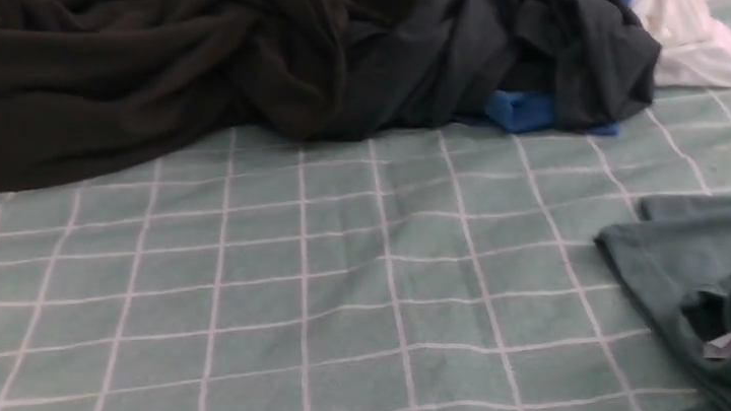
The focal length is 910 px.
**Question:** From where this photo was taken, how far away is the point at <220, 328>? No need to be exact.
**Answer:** About 46 cm.

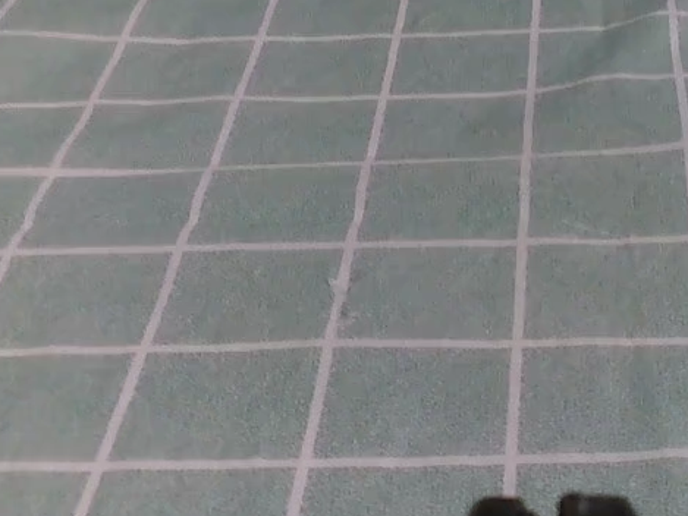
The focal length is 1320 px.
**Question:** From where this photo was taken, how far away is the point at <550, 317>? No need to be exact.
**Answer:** About 33 cm.

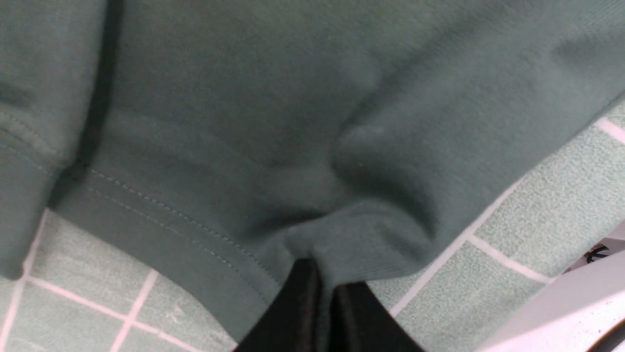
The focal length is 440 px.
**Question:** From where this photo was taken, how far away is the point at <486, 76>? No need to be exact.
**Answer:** About 11 cm.

